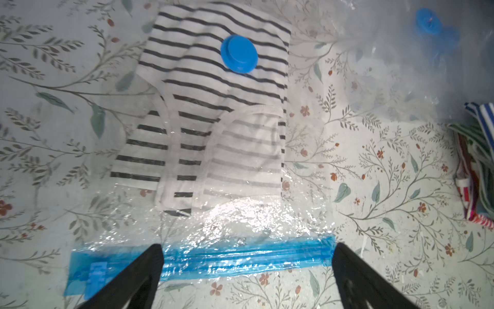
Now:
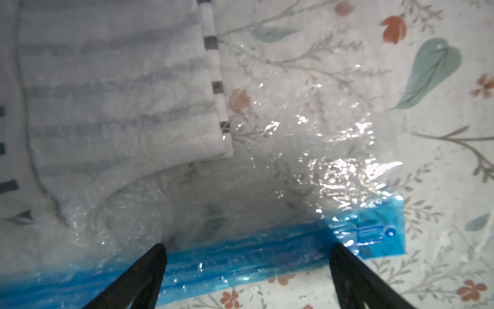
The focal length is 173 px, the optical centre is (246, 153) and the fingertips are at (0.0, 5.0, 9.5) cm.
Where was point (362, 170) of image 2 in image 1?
[322, 222]
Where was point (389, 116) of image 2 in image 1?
[331, 204]
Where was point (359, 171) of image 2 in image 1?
[321, 222]
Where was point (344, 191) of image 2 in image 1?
[316, 229]
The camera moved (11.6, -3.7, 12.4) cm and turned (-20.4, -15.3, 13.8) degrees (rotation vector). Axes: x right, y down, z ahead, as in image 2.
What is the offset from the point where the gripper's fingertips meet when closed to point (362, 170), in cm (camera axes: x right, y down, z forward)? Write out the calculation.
Match in image 1: (322, 222)
Lens distortion: small, but non-square pixels can throw off triangulation
Depth ~ 9.0 cm
Right of the camera = (x - centre x) * depth / focal length = (362 - 246) * 9.0 / 173 = 6.0 cm
Down from the camera = (y - centre y) * depth / focal length = (170 - 153) * 9.0 / 173 = 0.9 cm
From the fingertips = (right, down, depth) - fingertips = (6.0, 0.9, 9.0) - (0.0, 5.0, 9.5) = (6.0, -4.1, -0.5) cm
Between the fingers? no
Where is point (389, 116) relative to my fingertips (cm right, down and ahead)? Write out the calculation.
Match in image 1: (331, 204)
Lens distortion: small
Corrected for the turn = (331, 204) rotated by (20.4, 15.3, -13.8) degrees = (400, 113)
Shift in x = 400 - 389 = 11 px
Pixels from centre = 400 - 246 = 154 px
Depth = (focal length * move right - pixels from centre * move ahead) / shift = (173 * 11.6 - 154 * 12.4) / 11 = (2006.8 - 1909.6) / 11 = 97.2 / 11 = 8.8 cm
Right of the camera = (x - centre x) * depth / focal length = (389 - 246) * 8.8 / 173 = 7.3 cm
Down from the camera = (y - centre y) * depth / focal length = (116 - 153) * 8.8 / 173 = -1.9 cm
From the fingertips = (right, down, depth) - fingertips = (7.3, -1.9, 8.8) - (0.0, 5.0, 9.5) = (7.3, -6.9, -0.7) cm
Between the fingers? no
